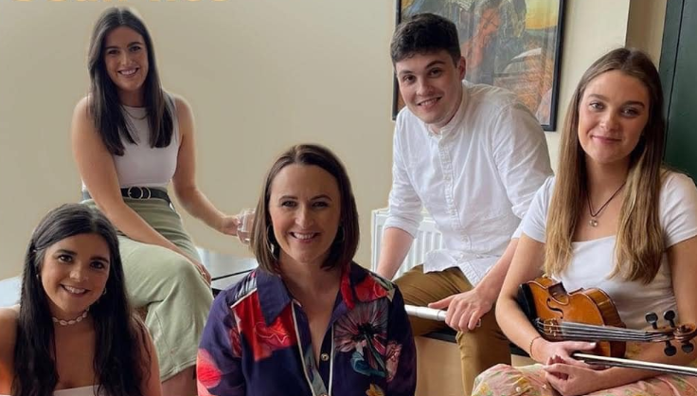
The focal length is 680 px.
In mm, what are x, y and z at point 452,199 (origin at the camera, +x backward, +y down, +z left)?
(-1807, 4, -274)

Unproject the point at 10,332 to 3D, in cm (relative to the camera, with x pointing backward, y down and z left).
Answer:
(-130, 26, 64)

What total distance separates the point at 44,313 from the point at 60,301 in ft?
0.16

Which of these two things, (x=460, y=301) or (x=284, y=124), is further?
(x=284, y=124)

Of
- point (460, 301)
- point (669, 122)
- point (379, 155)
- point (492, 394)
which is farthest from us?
point (379, 155)

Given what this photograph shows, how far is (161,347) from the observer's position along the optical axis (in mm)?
1731

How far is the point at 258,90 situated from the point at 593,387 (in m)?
2.36

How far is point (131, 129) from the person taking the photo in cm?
196

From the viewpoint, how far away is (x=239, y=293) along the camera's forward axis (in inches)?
48.6

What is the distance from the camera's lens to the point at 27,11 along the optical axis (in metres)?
3.22

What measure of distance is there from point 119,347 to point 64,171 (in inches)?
86.9

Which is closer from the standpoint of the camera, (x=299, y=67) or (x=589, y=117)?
(x=589, y=117)

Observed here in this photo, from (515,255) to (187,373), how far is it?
0.88 meters

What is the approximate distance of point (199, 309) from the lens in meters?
1.76

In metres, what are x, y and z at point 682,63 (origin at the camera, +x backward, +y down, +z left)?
(-2.11, -0.41, -1.03)

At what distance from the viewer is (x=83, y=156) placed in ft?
6.19

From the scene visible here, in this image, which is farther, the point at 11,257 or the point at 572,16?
the point at 11,257

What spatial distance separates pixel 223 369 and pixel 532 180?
2.85ft

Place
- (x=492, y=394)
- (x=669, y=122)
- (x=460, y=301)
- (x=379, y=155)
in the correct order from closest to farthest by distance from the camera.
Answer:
1. (x=492, y=394)
2. (x=460, y=301)
3. (x=669, y=122)
4. (x=379, y=155)

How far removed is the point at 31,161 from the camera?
3.29m

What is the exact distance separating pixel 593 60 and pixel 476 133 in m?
0.76

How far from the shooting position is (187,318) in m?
1.74

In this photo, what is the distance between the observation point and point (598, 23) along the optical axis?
2.23 meters
